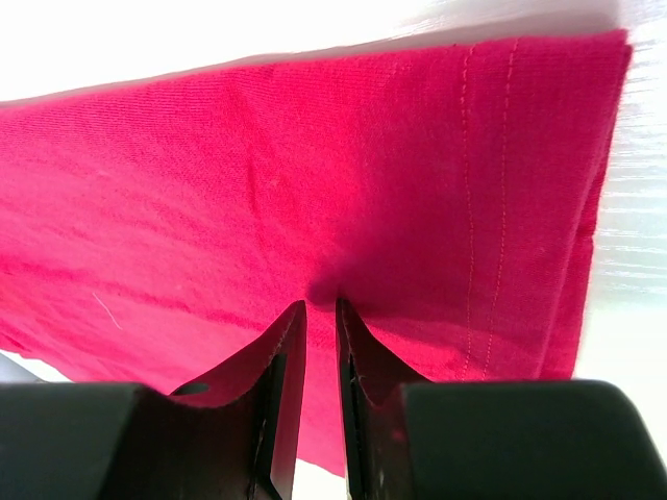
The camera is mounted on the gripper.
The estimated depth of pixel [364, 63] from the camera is 0.081 meters.
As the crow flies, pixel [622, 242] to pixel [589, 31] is 0.049 meters.
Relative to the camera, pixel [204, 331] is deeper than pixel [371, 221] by 0.110 meters.
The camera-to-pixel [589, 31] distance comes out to 0.069 meters.
